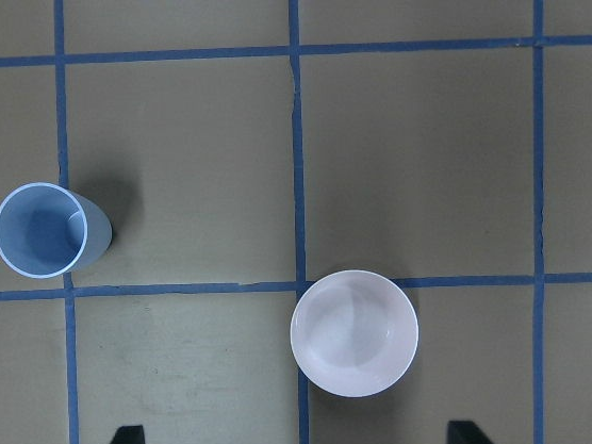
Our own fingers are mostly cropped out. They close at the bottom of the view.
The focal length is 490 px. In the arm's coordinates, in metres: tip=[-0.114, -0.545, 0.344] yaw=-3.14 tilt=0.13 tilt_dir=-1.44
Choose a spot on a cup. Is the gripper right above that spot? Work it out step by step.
Cup: at (51, 231)
Spot straight below the gripper: (275, 319)
Gap right in the picture ~ -0.222 m
Gap up in the picture ~ 0.092 m
Picture right, in the arm's axes = (cos(yaw), sin(yaw)) = (cos(-3.14), sin(-3.14)) = (-1.000, -0.002)
Picture up, in the arm's axes = (-sin(yaw), cos(yaw)) = (0.002, -1.000)
Move = gap right * picture right + gap up * picture up = -0.222 * (-1.000, -0.002) + 0.092 * (0.002, -1.000) = (0.222, -0.092) m
Goal = tip + move = (-0.114, -0.545) + (0.222, -0.092) = (0.108, -0.637) m
Length of the move = sqrt(0.222**2 + (-0.092)**2) = 0.240 m
Lined up (within 0.02 m)? 0.240 >= 0.02, so no
